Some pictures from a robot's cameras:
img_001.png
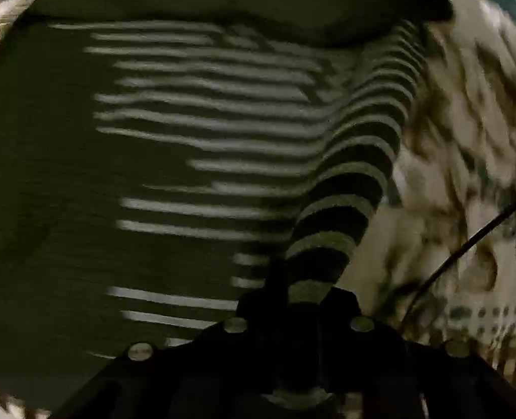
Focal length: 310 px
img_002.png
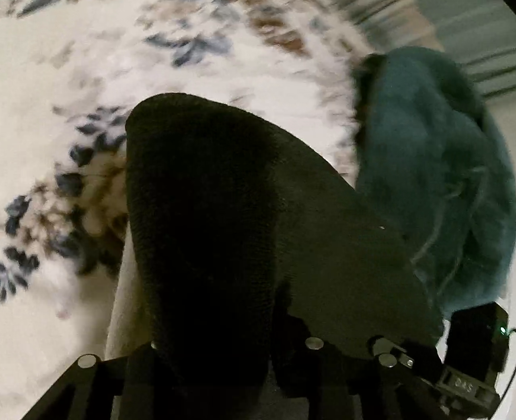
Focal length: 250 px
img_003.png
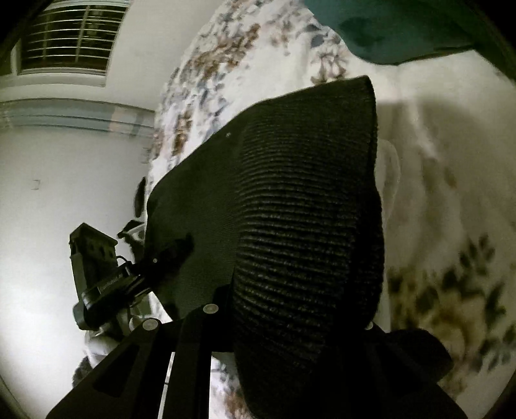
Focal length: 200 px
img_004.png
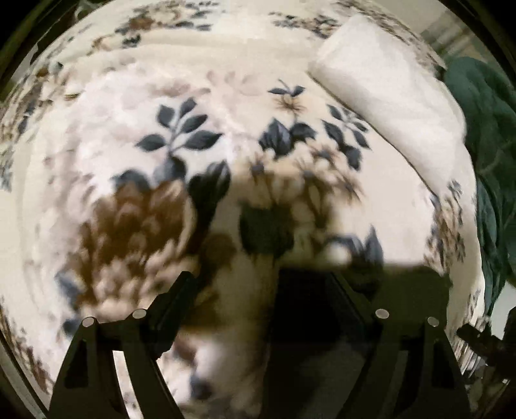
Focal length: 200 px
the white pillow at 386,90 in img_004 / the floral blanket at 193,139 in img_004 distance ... 22.4 centimetres
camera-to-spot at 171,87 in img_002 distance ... 19.9 centimetres
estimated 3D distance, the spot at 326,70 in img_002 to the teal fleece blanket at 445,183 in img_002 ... 34.2 centimetres
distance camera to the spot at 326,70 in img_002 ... 38.4 centimetres
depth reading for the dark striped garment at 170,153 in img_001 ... 21.7 centimetres
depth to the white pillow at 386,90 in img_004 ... 16.3 centimetres
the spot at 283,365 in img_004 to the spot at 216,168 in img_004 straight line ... 16.0 centimetres
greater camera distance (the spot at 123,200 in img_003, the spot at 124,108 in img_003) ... the spot at 123,200 in img_003
